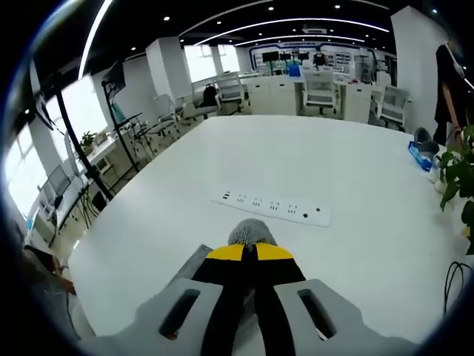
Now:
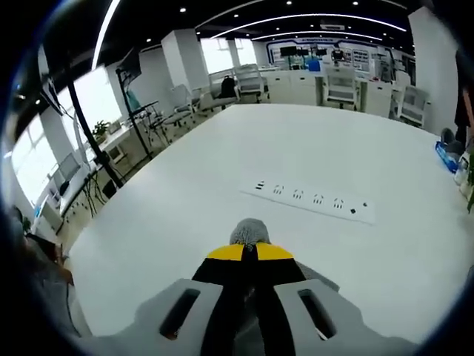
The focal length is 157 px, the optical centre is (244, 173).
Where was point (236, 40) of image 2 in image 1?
[219, 46]
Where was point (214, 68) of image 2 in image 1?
[197, 76]
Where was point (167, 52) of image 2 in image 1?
[150, 60]
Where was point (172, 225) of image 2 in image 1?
[158, 231]
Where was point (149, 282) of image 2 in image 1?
[141, 278]
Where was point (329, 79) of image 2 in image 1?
[308, 84]
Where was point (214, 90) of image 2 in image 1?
[196, 98]
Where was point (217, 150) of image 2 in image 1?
[194, 164]
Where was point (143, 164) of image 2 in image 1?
[130, 175]
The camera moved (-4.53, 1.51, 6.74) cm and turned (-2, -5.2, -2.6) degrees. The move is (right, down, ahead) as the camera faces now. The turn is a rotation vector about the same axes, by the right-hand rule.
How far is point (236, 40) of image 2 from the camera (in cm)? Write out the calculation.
In image 1: (219, 46)
Lens distortion: too large to triangulate
Estimated depth ≈ 487.9 cm
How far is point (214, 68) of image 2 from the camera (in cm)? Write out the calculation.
In image 1: (197, 76)
Lens distortion: too large to triangulate
Estimated depth ≈ 462.5 cm
